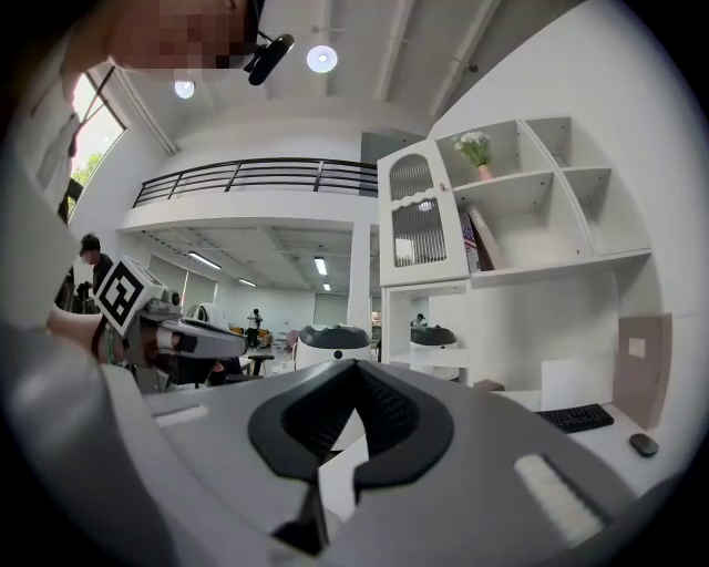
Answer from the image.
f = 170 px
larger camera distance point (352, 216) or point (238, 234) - Point (238, 234).
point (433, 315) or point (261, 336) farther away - Point (261, 336).
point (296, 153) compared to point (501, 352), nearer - Point (501, 352).
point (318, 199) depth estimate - 205 cm.
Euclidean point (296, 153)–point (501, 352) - 380 cm.
